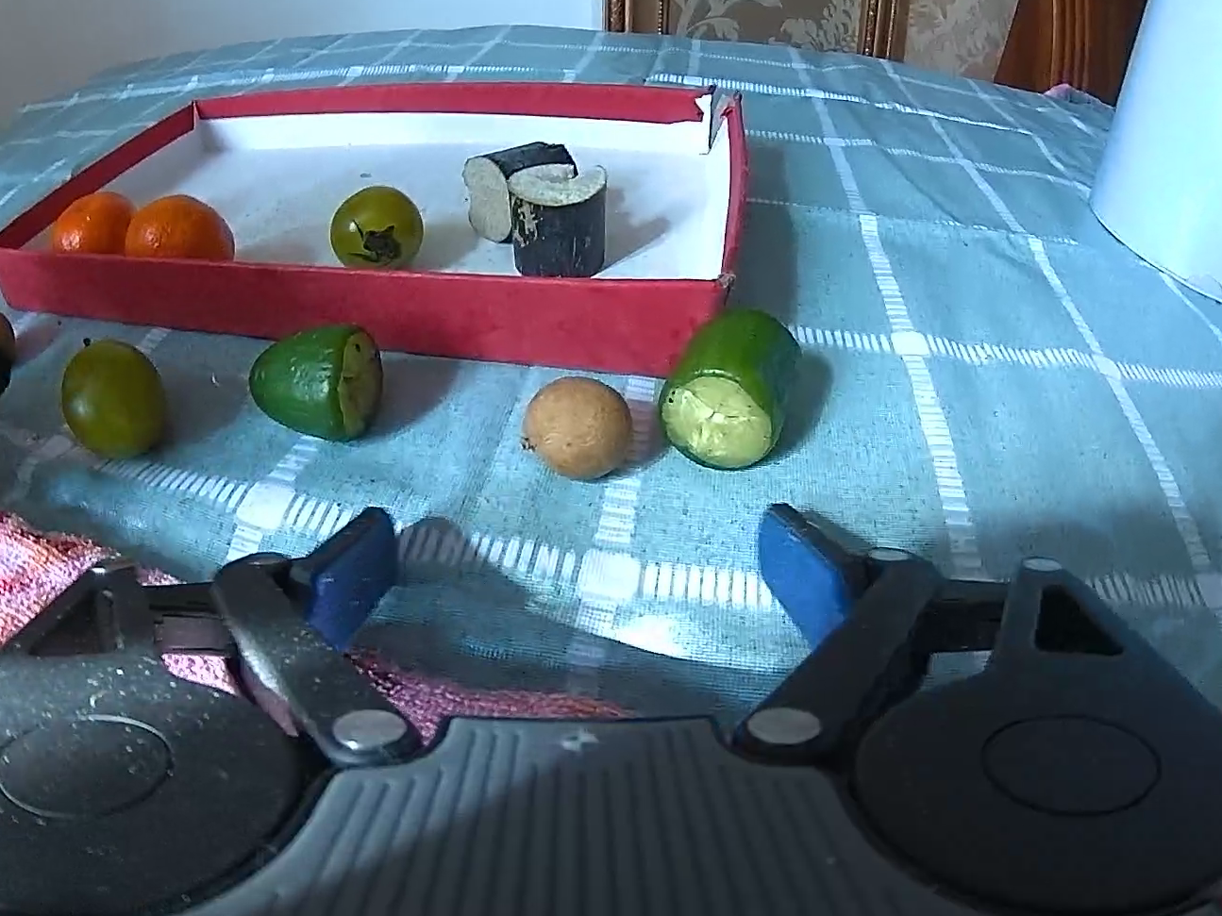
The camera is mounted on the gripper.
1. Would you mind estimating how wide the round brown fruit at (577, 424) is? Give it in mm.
27mm
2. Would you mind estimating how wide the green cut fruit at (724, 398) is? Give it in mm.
30mm
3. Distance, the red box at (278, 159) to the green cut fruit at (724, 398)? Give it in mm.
303mm
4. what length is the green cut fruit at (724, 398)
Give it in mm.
43mm
